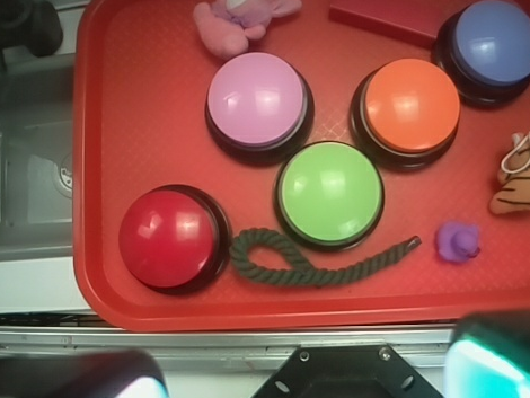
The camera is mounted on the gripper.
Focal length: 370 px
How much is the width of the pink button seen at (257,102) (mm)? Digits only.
74
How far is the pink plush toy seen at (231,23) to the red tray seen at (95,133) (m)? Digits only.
0.140
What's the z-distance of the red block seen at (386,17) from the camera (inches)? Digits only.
11.5
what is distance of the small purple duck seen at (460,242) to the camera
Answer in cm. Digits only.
28.8
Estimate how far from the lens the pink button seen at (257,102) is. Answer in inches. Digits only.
10.5
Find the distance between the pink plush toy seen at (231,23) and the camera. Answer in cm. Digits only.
27.8
